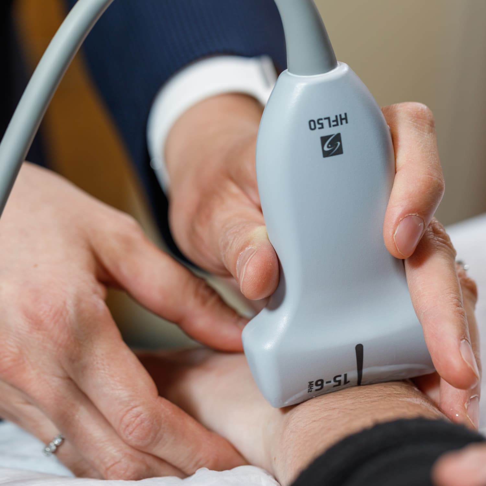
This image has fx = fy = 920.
[request] Where along the depth axis is the black line marker on probe, counting from the camera in inches?
[reply] Approximately 12.0 inches
[request] For the spot at (x=365, y=399) and the white shirt cuff, whose distance to the camera is larger?
[reply] The white shirt cuff
[request] I want to know how far the spot at (x=380, y=362) is from the camera. In inches, please.
[reply] Approximately 12.1 inches
[request] How far does the spot at (x=392, y=157) lie from the point of view of this shot in inches?
[reply] Approximately 11.7 inches
[request] Give me the range from the camera to the spot at (x=185, y=289). In inches, please.
[reply] Approximately 14.8 inches
[request] What is the true 3D distance from the white shirt cuff @ (x=200, y=90) to the black line marker on probe @ (x=359, y=362) in inches?
[reply] Approximately 7.9 inches
